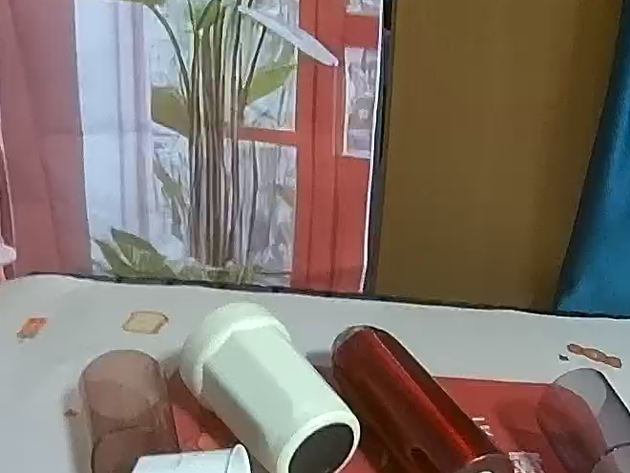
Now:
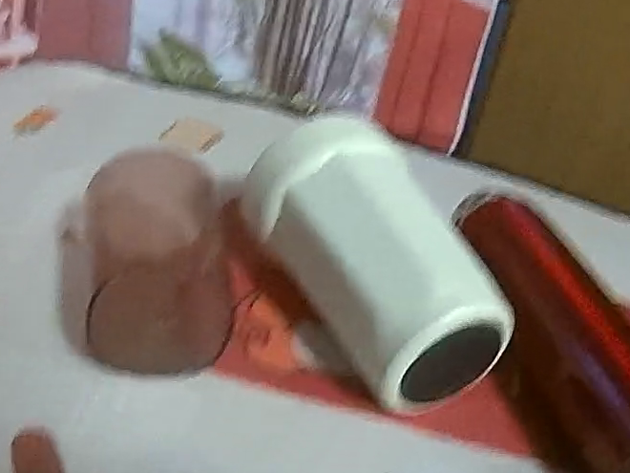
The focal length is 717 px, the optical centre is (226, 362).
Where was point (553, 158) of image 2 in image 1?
[440, 270]
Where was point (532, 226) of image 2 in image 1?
[378, 344]
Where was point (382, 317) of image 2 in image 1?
[267, 432]
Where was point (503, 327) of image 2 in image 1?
[349, 422]
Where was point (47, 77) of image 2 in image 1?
[32, 288]
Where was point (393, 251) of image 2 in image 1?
[271, 391]
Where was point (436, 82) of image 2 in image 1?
[338, 228]
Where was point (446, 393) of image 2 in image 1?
out of view
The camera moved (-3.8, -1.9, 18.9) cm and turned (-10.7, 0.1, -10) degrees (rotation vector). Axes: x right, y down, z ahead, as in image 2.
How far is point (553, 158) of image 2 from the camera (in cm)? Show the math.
In image 1: (440, 270)
Lens distortion: too large to triangulate
Estimated depth ≈ 68.3 cm
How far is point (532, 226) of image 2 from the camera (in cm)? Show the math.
In image 1: (378, 344)
Lens distortion: too large to triangulate
Estimated depth ≈ 37.2 cm
